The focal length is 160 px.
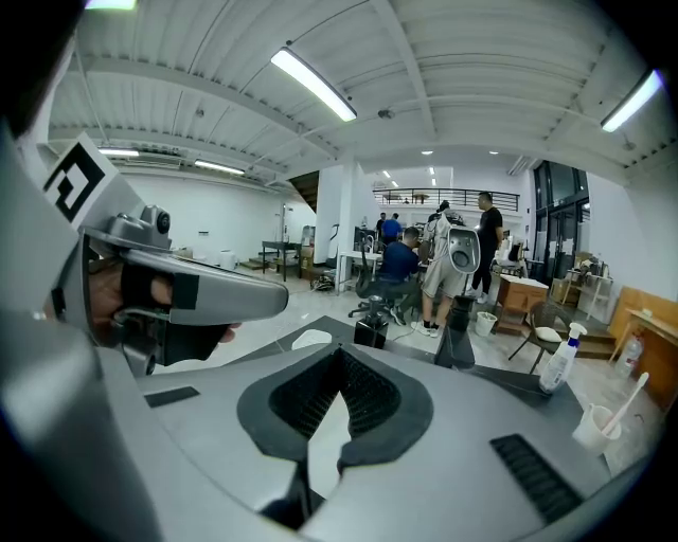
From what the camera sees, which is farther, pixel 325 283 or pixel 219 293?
pixel 325 283

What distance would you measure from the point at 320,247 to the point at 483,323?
11.080 feet

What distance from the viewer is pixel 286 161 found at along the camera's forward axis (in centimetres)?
348.8

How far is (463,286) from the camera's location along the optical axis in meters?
1.437

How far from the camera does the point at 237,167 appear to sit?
3.320m

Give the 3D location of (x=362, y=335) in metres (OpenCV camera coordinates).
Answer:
(0.057, 0.184, 0.402)

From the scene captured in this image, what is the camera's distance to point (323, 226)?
3679 mm

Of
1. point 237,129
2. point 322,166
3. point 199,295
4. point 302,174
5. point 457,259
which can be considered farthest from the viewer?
point 302,174

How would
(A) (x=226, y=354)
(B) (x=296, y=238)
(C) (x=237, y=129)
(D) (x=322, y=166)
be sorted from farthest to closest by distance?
(B) (x=296, y=238), (D) (x=322, y=166), (C) (x=237, y=129), (A) (x=226, y=354)

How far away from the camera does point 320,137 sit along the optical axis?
247.3 cm

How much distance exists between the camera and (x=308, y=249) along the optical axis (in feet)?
12.527

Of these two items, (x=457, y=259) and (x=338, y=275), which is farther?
(x=338, y=275)

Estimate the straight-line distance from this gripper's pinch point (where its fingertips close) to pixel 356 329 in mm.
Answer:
335

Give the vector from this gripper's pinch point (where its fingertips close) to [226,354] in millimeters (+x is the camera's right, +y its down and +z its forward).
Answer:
(-1020, 739, 1038)

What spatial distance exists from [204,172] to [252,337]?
181.81 inches

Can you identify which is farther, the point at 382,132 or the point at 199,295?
the point at 382,132

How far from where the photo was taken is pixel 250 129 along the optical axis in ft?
6.800

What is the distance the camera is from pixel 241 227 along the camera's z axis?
4.621m

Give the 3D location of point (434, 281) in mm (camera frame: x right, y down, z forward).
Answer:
(989, 165, 1558)

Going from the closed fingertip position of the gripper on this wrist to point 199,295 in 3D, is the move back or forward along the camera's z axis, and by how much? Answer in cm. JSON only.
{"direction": "back", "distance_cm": 3.5}

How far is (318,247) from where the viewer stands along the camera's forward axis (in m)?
3.731

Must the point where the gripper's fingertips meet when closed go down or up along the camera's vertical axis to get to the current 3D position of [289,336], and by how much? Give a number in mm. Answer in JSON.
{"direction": "down", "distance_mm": 151}

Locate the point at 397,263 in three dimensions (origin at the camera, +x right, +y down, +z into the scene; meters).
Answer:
(0.679, -0.030, 1.874)

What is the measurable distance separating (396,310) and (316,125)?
307.7cm

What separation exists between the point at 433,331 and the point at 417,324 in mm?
229

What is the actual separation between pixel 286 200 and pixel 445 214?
199.59 inches

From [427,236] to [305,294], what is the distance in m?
2.148
